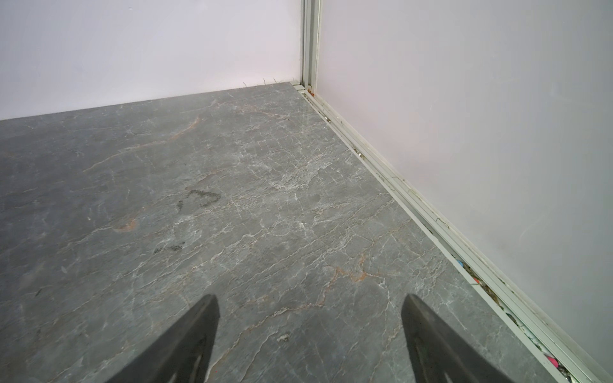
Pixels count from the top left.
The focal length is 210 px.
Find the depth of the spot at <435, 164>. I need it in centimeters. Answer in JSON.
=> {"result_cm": 31.7}
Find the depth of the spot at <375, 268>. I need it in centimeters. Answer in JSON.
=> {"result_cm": 22.1}
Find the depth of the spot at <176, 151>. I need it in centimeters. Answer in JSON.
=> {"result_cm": 32.9}
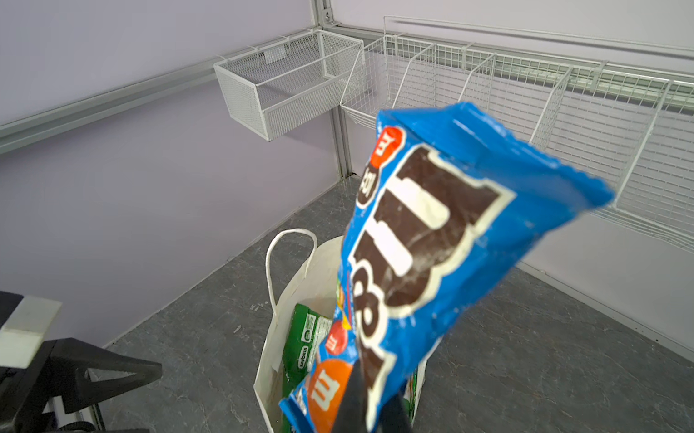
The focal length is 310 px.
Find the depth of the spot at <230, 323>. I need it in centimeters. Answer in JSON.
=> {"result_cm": 64.7}
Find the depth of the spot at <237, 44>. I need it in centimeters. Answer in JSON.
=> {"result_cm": 62.2}
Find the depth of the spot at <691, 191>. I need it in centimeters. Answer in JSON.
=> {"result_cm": 38.2}
